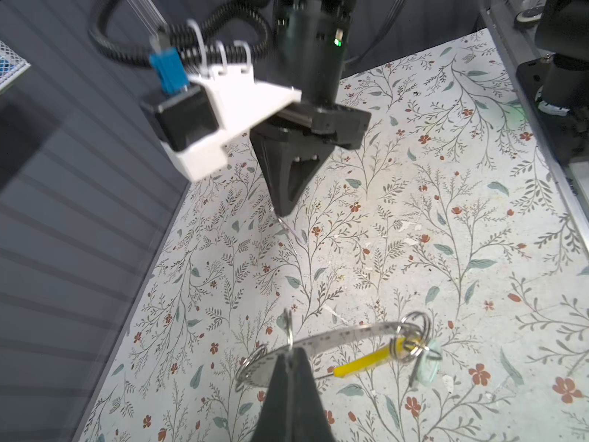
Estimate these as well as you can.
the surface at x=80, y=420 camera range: 0.448 metres
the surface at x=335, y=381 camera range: 0.306 metres
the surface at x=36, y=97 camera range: 0.435 metres
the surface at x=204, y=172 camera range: 0.148 metres
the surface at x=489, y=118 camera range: 0.399 metres
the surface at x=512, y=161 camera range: 0.350 metres
